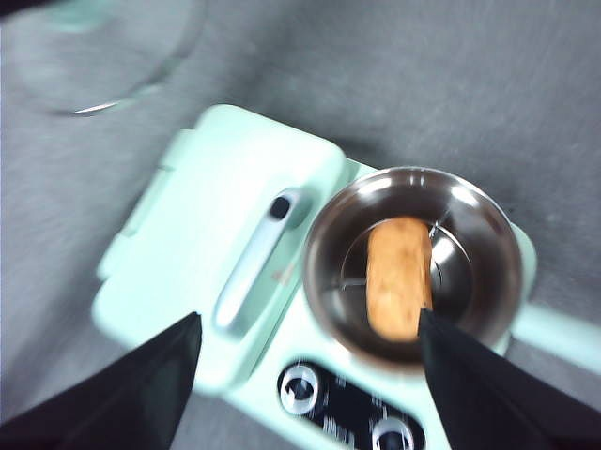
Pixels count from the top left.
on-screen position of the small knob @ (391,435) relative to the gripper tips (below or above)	below
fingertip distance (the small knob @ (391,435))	10 in
